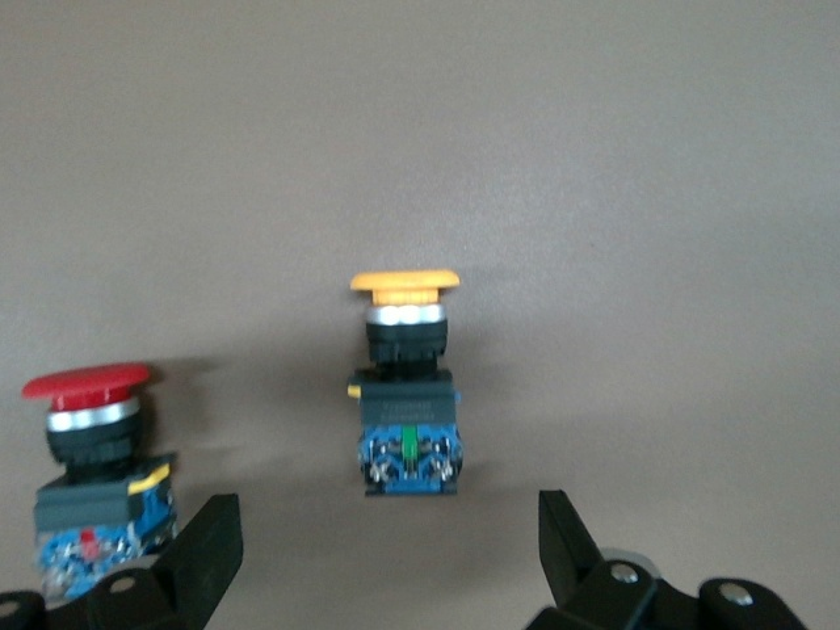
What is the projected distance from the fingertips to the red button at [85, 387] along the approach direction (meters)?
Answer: 0.018 m forward.
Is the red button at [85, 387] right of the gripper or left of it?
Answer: My answer: left.
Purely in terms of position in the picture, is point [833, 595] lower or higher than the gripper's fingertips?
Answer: Point [833, 595] is lower in the picture.
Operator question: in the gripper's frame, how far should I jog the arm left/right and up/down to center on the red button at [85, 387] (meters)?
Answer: The gripper should go 0.107 m left and 0.033 m up.
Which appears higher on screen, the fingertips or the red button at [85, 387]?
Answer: The red button at [85, 387] is higher in the picture.
